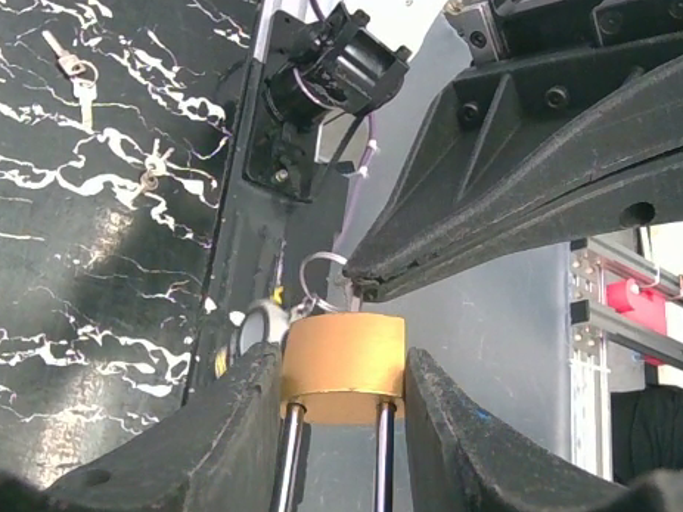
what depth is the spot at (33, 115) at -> 496 mm
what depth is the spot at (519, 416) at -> 738 mm
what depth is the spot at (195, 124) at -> 580 mm
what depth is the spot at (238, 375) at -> 120 mm
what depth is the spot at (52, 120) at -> 505 mm
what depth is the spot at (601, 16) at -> 174 mm
